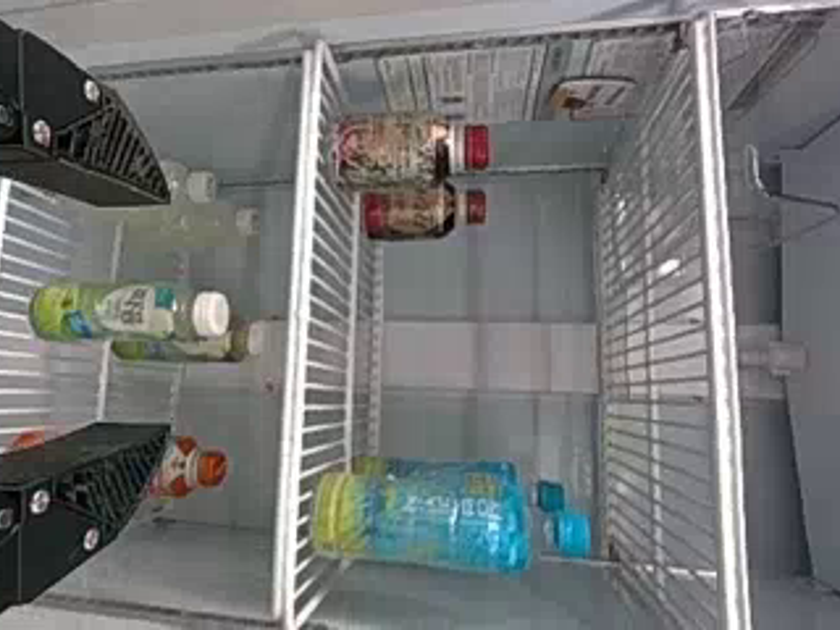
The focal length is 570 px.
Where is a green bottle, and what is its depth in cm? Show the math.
Pixel: (153, 311)
Endpoints: (30, 311), (227, 311)
Apparent size = 227 - 30 = 197 px
True size ≈ 18.4 cm
Depth = focal length × true size / apparent size = 570 × 18.4 / 197 = 53.2 cm
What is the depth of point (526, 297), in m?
0.728
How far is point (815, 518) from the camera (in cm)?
58.7
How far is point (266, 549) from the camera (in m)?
0.638
